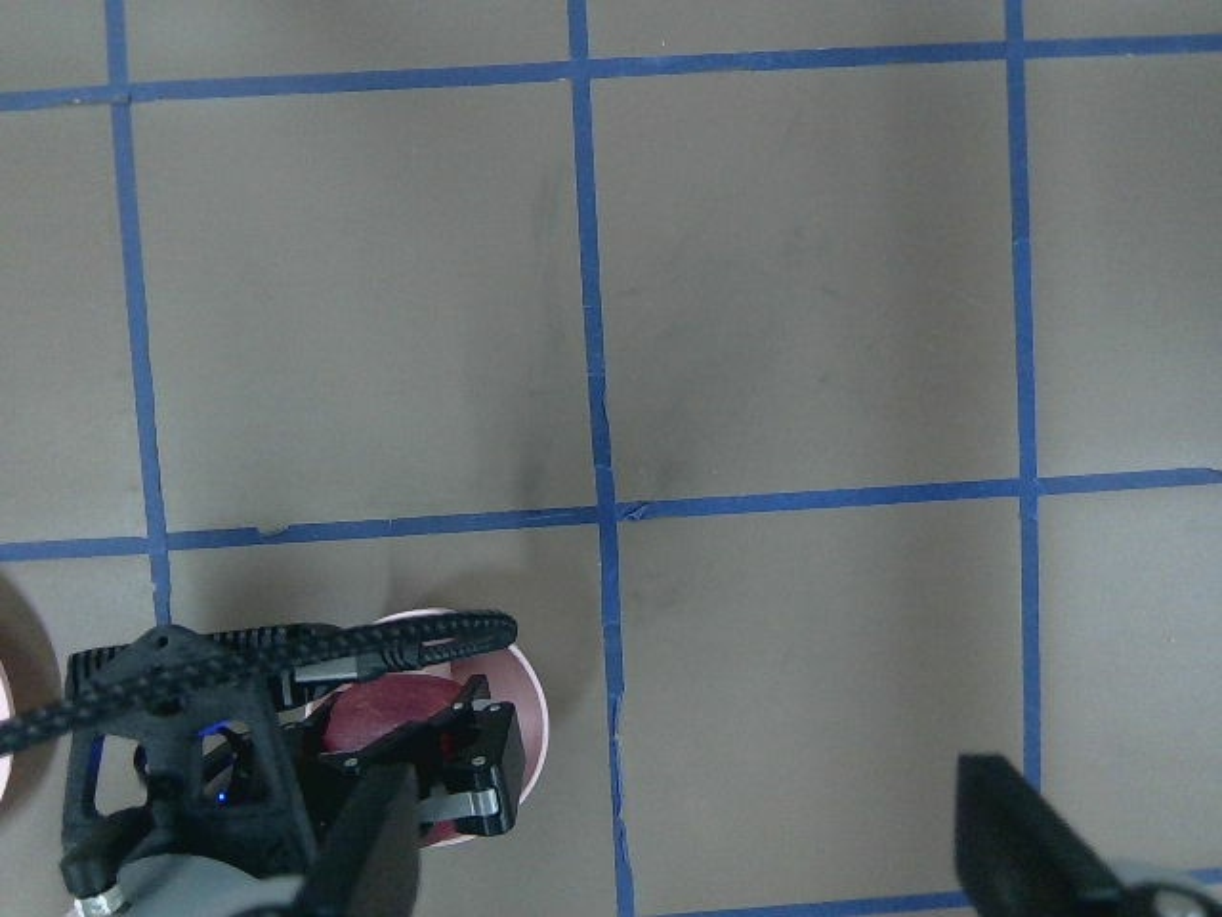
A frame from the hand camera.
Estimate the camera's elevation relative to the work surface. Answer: about 48.6 cm
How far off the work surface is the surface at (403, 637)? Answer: about 11.2 cm
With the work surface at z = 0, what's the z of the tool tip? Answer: about 33.1 cm
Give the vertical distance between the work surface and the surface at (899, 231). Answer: about 0.0 cm
